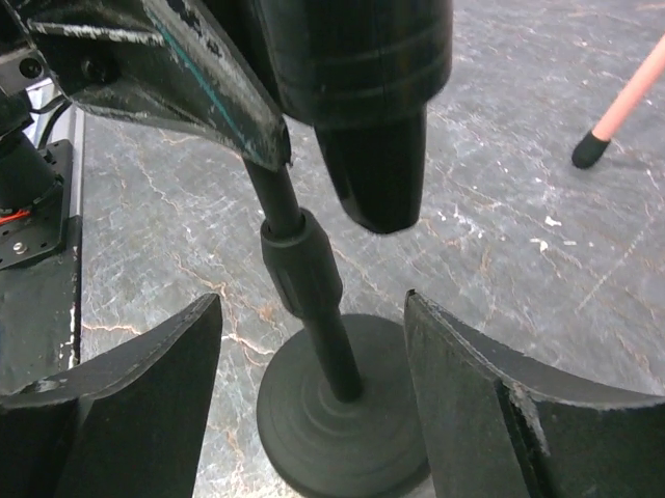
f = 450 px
- Looking at this photo, what's the depth of the surface at (x=402, y=180)? No need to be exact.
- ~4 inches
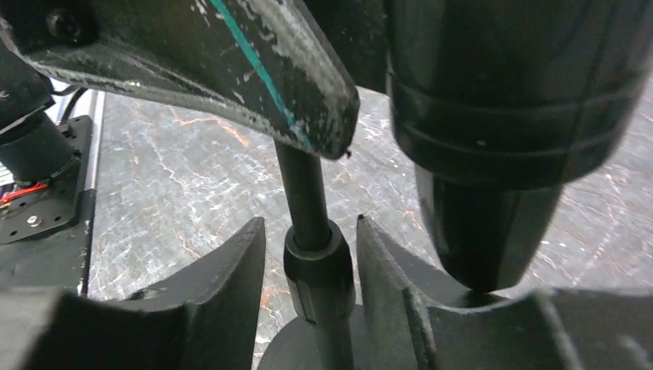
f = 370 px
- Looking at this photo, what's the depth of the surface at (x=29, y=255)? No need to be exact.
- ~13 inches
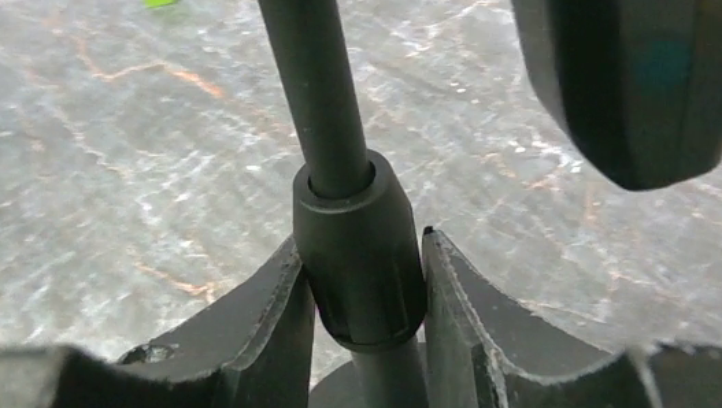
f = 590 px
- Looking at this photo, what's the depth of the surface at (x=123, y=15)? No need to be exact.
- ~20 inches
